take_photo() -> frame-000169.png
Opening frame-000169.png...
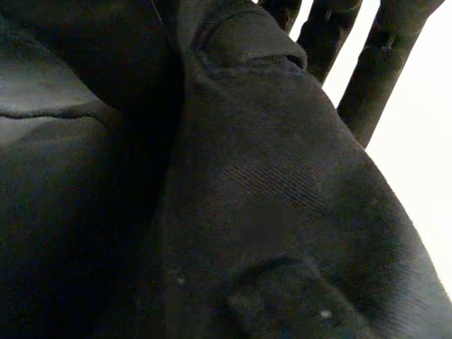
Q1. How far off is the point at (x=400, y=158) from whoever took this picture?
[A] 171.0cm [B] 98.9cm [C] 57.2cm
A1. C

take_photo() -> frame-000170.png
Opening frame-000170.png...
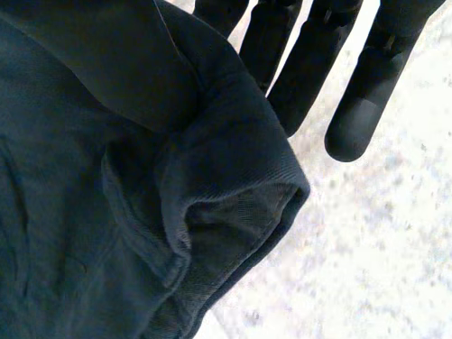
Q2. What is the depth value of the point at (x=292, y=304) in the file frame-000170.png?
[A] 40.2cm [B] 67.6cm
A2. B

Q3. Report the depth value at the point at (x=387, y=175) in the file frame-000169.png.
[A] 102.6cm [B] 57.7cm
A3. B

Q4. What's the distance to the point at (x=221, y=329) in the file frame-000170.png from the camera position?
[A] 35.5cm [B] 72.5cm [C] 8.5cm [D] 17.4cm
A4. B

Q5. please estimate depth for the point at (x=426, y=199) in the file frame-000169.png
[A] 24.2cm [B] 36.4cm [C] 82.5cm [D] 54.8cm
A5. D

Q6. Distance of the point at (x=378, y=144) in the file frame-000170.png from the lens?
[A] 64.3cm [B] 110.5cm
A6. A

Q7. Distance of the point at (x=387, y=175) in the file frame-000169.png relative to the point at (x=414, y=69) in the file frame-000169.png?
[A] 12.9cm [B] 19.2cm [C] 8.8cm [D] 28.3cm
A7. B

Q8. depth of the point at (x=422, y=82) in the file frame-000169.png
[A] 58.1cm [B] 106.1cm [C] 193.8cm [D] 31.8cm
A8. A

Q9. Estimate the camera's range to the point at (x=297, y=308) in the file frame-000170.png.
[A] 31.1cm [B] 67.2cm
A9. B

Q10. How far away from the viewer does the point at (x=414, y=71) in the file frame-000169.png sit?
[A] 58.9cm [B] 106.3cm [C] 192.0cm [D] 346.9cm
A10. A

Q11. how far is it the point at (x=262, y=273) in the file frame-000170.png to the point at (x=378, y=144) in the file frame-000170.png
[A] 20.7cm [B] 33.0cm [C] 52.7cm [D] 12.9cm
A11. B

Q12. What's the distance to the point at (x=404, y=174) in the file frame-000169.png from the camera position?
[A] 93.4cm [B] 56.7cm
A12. B

